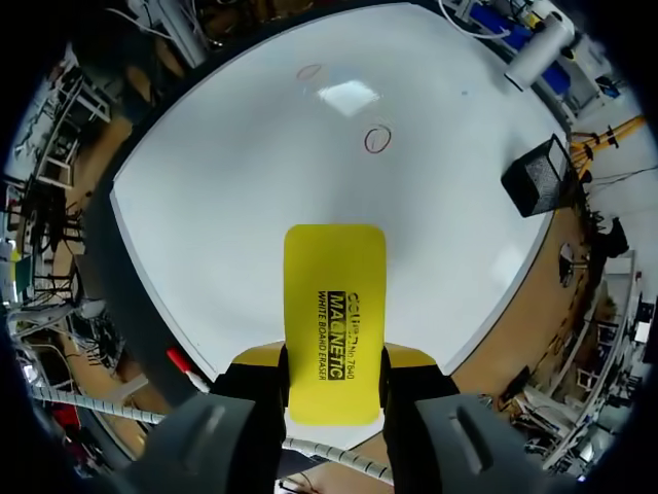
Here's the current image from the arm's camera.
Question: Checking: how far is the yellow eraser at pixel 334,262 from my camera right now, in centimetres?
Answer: Approximately 9.9 centimetres.

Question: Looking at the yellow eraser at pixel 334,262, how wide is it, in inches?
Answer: Approximately 1.8 inches.

